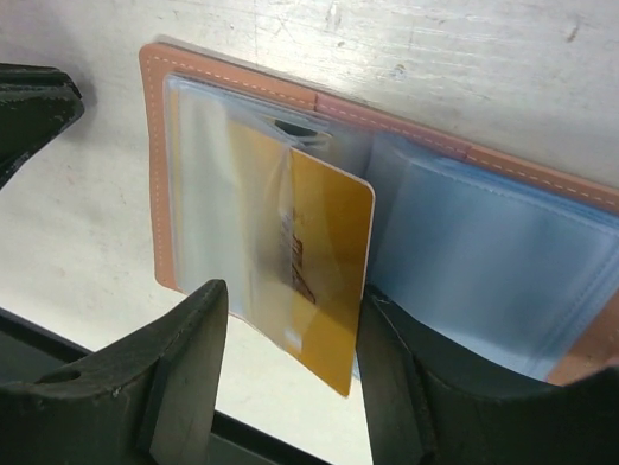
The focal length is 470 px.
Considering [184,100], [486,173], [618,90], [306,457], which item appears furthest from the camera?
[306,457]

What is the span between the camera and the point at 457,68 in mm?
112

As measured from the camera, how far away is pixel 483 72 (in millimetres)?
110

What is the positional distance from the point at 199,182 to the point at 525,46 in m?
0.107

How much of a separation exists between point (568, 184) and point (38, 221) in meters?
0.230

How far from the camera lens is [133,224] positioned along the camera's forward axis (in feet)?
0.651

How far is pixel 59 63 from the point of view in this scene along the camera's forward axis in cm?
16.3

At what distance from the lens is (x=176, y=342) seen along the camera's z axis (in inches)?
3.57

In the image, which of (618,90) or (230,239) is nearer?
(618,90)

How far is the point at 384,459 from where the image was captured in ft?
0.328

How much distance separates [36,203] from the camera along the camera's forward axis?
0.221 meters

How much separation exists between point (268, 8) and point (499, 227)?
0.084 m

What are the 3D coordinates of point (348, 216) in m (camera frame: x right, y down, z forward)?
(0.010, -0.004, 0.120)

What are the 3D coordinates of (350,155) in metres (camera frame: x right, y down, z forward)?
(0.012, -0.022, 0.133)

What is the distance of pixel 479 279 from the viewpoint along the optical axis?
0.134m

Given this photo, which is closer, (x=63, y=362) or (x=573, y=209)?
(x=573, y=209)

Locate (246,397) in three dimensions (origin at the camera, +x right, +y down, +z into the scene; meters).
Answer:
(-0.033, 0.086, 0.242)

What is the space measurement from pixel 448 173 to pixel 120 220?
0.466 feet

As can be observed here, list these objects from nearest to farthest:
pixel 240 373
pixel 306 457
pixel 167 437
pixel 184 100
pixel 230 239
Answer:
pixel 167 437, pixel 184 100, pixel 230 239, pixel 240 373, pixel 306 457

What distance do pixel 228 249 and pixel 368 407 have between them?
7.9 cm

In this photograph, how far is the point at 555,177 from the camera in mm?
116

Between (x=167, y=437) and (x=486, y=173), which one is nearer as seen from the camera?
(x=167, y=437)

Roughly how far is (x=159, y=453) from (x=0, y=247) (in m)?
0.244
